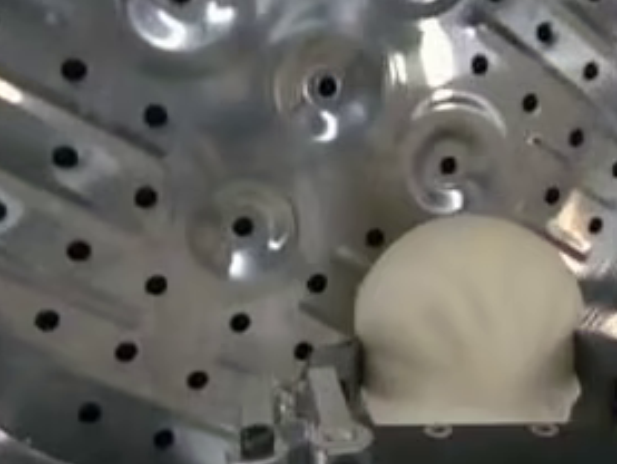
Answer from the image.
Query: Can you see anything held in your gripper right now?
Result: No, I can't see anything clearly held in my gripper.
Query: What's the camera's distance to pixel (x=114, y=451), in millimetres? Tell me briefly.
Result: Its depth is about 247 mm.
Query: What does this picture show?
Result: It shows a close view of a shiny, perforated metal surface with a cream-coloured, dome-shaped piece in front of it at the lower right.
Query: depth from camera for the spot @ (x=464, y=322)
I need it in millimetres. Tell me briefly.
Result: 226 mm, roughly.
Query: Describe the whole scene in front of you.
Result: A shiny metal surface dotted with dark round holes fills most of the view, with raised ridges and round dimples that catch the light. At the lower right is a smooth cream-coloured rounded piece with a flat bottom edge, next to some metal and clear-looking hardware. The image is slightly blurry.
